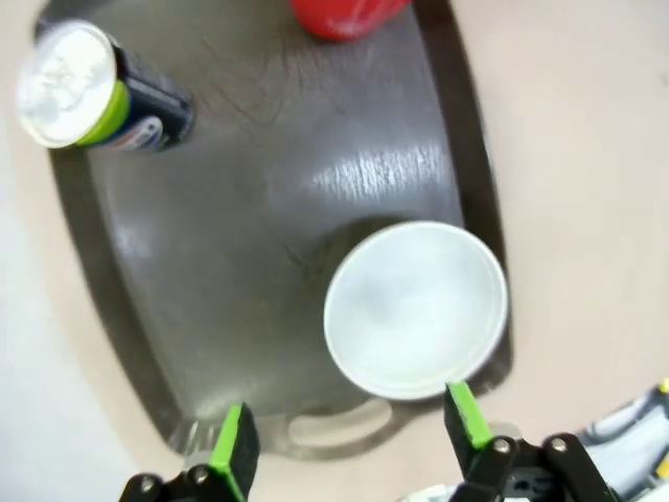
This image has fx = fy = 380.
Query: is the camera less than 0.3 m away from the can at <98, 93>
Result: Yes.
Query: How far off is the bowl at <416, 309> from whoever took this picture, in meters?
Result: 0.251 m.
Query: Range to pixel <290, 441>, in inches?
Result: 10.7 in.
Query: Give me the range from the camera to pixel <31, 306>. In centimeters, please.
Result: 24.9 cm.
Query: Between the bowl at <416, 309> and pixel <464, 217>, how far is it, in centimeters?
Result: 7.4 cm.
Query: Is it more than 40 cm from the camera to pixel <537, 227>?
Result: No.
